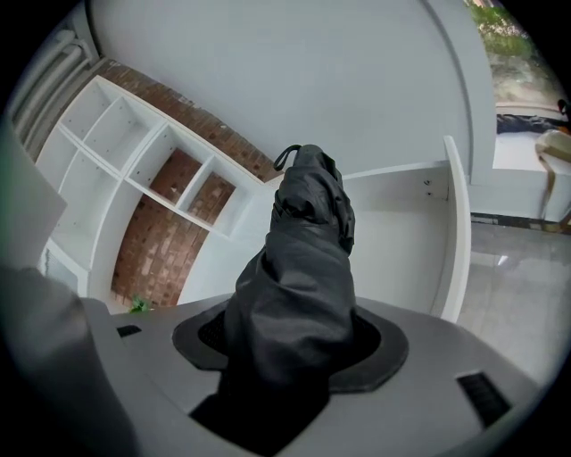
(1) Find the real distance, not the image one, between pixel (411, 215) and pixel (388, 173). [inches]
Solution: It's about 3.7 inches.
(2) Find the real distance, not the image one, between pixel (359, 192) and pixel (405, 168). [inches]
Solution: It's about 4.7 inches.
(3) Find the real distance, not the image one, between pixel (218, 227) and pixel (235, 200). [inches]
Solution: It's about 7.4 inches.
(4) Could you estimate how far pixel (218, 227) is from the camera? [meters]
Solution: About 0.726 meters.
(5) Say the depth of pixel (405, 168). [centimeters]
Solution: Around 17.8 centimeters.
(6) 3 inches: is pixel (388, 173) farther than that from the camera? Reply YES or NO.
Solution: YES
